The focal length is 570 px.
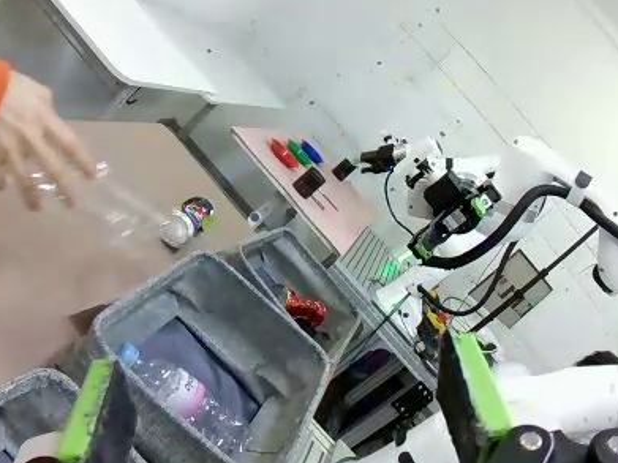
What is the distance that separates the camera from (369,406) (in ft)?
7.405

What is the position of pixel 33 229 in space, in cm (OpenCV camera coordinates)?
(-31.2, 0.0, 60.0)

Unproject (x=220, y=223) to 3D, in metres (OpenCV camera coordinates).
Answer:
(-0.161, -0.014, 1.035)

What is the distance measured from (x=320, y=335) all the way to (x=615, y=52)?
10.013ft

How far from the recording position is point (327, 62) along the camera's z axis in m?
3.481

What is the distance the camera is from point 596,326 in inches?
132.57

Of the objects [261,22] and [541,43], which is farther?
[261,22]

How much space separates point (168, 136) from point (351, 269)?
1.258 m

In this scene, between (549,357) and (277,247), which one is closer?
(277,247)

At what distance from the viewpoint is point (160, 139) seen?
1079mm

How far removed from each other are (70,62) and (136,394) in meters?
1.751

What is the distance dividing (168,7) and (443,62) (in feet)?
5.533

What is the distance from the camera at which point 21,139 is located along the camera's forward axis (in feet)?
1.486

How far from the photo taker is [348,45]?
3.434m

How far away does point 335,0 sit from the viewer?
11.100ft

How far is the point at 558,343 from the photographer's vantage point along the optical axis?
3429mm

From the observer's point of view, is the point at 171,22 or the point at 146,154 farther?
the point at 171,22

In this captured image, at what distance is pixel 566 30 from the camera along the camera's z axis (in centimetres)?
311.6

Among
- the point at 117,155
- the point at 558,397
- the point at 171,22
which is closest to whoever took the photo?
the point at 558,397

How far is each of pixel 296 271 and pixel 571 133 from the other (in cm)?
281.3

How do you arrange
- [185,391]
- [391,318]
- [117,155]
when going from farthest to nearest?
[391,318] → [117,155] → [185,391]

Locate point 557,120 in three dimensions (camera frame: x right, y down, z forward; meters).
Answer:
(1.534, -0.660, 3.258)

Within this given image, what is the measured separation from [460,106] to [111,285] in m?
3.076
